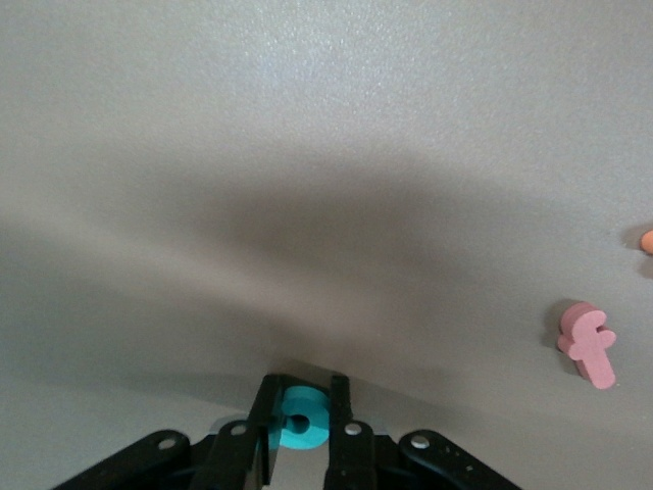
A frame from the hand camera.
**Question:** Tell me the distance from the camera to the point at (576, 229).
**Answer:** Depth: 13.6 cm.

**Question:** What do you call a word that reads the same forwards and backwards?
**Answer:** It is called a palindrome.

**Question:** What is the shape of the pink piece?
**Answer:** It looks like a lowercase letter f, with a curved hook, a short crossbar and a straight stem.

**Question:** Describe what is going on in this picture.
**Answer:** A black gripper reaches in from the bottom of the frame with a teal piece between its fingers. A pink piece lies to the right on a plain, light grey surface, and part of an orange object shows at the right edge. Soft shadows fall across the middle of the surface.

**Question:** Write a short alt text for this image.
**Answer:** A black robotic gripper with small colourful pieces on a plain grey surface.

